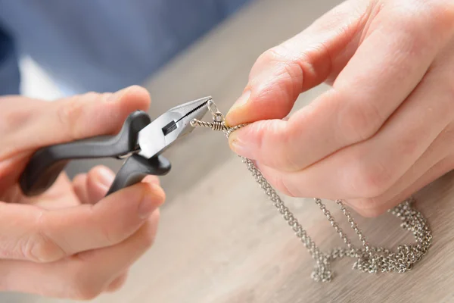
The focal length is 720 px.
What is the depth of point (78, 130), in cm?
41.9
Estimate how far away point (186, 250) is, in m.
0.457
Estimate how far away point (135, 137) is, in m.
0.380
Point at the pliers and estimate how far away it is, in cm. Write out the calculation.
Location: (119, 145)
Endpoints: (20, 182), (206, 112)
Size in pixels = √((206 − 20)² + (182 − 112)²) = 199 px
Real size ≈ 10.5 cm
Distance = focal length × real size / size in pixels = 720 × 10.5 / 199 = 38.0 cm
